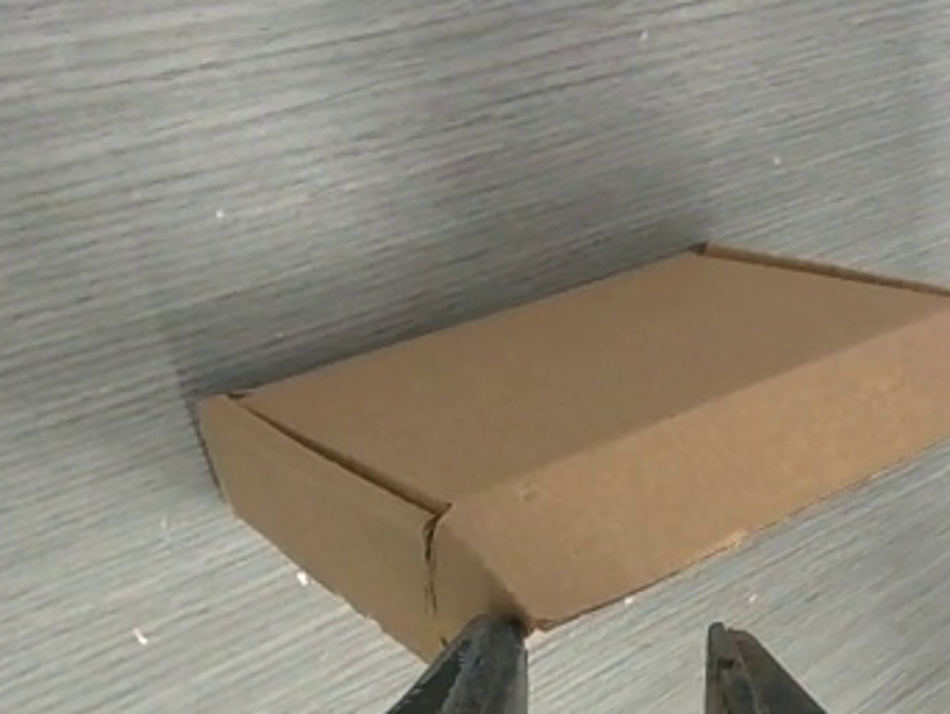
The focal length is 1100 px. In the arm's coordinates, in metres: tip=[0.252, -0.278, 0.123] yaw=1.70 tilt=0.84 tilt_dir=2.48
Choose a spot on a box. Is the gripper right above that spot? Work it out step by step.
Box: at (529, 462)
Where the gripper would land: (601, 634)
Gap right in the picture ≈ 0.004 m
Gap up in the picture ≈ 0.019 m
Picture right, in the arm's axes = (cos(yaw), sin(yaw)) = (cos(1.70), sin(1.70)) = (-0.129, 0.992)
Picture up, in the arm's axes = (-sin(yaw), cos(yaw)) = (-0.992, -0.129)
Move = gap right × picture right + gap up × picture up = 0.004 × (-0.129, 0.992) + 0.019 × (-0.992, -0.129) = (-0.019, 0.002) m
Goal = tip + move = (0.252, -0.278) + (-0.019, 0.002) = (0.233, -0.276) m
Distance to move = √((-0.019)² + 0.002²) = 0.019 m
Lined up (within 0.02 m)? 0.019 < 0.02, so yes
